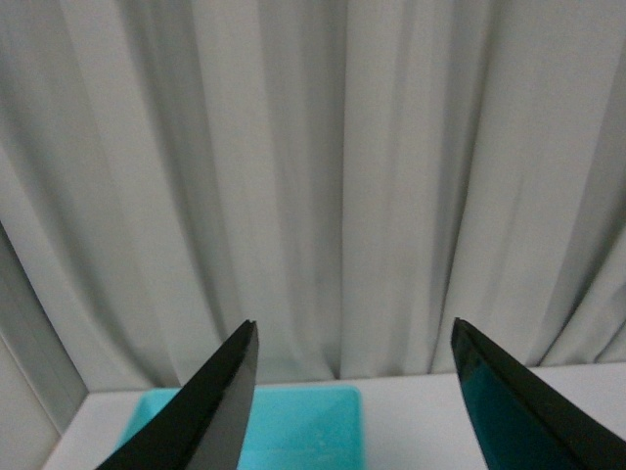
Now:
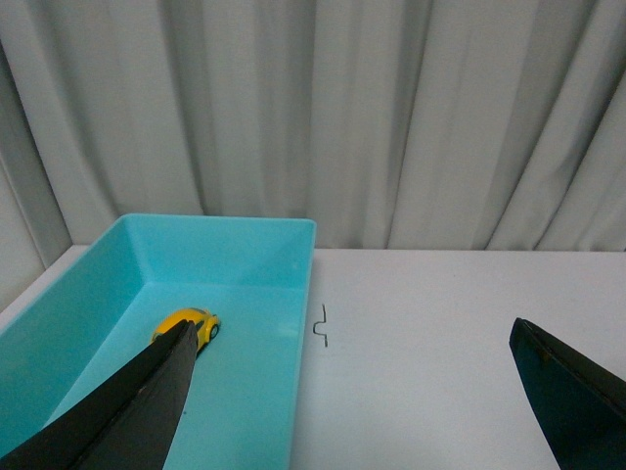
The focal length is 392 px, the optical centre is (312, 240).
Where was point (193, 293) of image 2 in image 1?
hidden
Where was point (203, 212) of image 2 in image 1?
hidden
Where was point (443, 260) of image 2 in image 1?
hidden
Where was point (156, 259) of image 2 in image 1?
hidden
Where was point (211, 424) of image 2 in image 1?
out of view
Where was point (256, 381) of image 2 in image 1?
out of view
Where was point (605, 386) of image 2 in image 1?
on the gripper
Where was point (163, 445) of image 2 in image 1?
on the gripper
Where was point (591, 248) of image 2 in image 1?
out of view
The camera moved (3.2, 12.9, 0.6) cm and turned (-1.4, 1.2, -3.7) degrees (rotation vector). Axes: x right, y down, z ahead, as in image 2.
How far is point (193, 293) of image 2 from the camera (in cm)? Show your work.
In image 1: hidden, so can't triangulate
Estimated depth: about 51.3 cm
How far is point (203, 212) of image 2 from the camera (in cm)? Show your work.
In image 1: hidden, so can't triangulate
Estimated depth: about 53.4 cm
